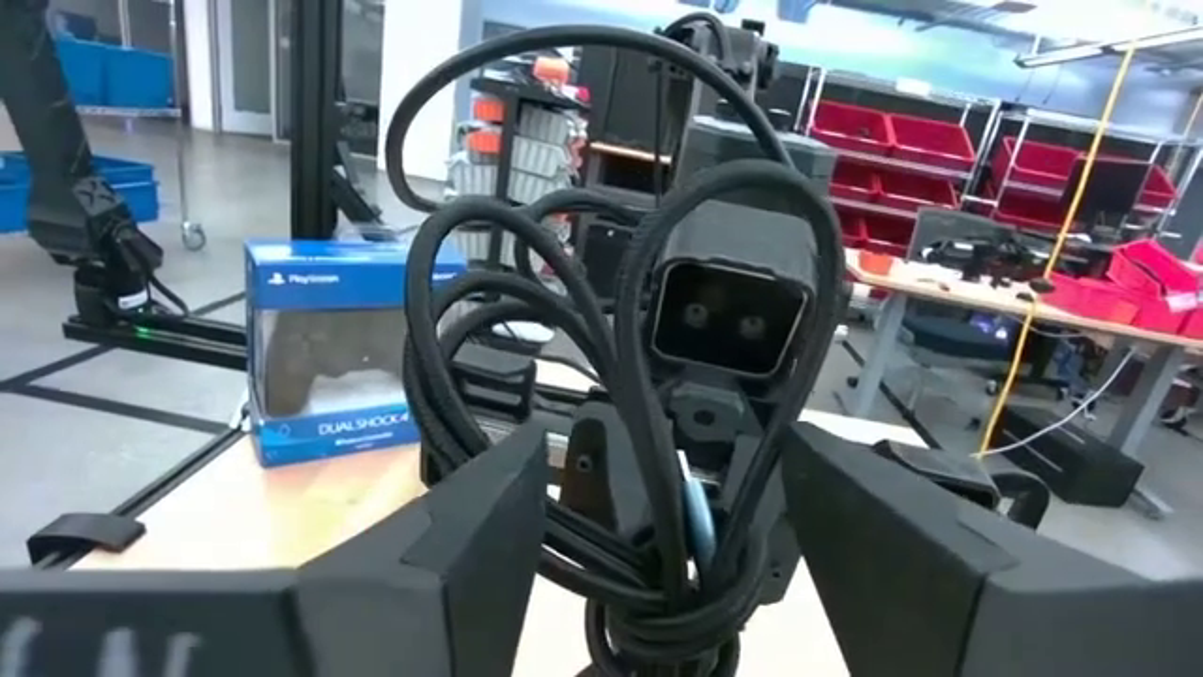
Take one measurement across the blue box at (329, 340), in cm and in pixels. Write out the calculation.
True span ≈ 18.8 cm
Opposite edges: (325, 241), (335, 455)
Apparent span = sqrt((335 - 325)^2 + (455 - 241)^2) = 214 px
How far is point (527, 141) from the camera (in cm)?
251.3
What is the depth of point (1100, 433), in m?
2.838
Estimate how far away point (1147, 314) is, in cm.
219.1
